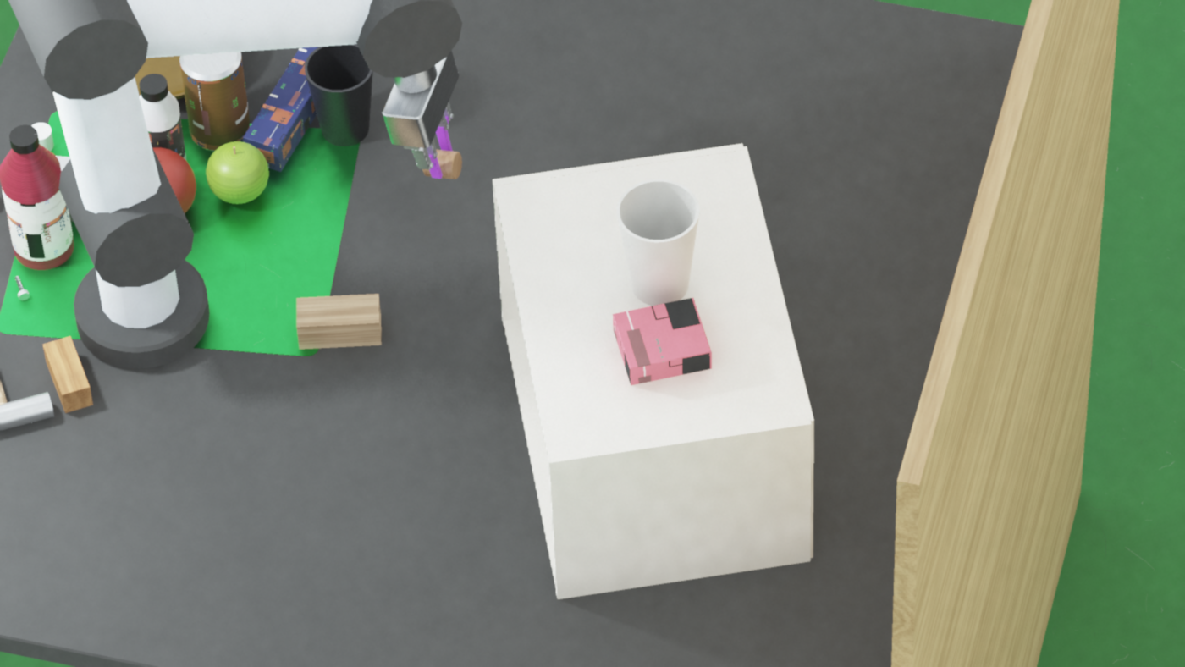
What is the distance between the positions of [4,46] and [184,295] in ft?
4.935

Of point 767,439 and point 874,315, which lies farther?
point 874,315

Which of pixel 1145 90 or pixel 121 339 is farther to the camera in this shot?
pixel 1145 90

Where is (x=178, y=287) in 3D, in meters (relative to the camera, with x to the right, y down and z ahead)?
(-0.437, -0.049, 5.103)

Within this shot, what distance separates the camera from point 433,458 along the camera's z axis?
4.994 metres

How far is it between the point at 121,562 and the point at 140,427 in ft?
0.573

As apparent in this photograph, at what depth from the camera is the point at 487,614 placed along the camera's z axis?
486.7cm

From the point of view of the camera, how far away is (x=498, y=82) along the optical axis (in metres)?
5.321

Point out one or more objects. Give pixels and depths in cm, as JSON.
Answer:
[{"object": "can", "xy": [215, 98], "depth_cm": 519.8}, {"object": "bottle", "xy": [35, 202], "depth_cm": 508.5}]

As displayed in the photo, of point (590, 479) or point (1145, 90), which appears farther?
point (1145, 90)

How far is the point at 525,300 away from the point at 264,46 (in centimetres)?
36.5

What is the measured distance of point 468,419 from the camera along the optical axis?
502.5 centimetres

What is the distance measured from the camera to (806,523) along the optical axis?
484.6cm

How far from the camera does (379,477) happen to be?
4981 mm

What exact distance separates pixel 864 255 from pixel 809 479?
0.431 m

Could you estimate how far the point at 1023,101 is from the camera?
14.916 feet

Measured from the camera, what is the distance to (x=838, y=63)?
532.4 centimetres

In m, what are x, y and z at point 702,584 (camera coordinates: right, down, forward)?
(0.111, 0.253, 4.883)
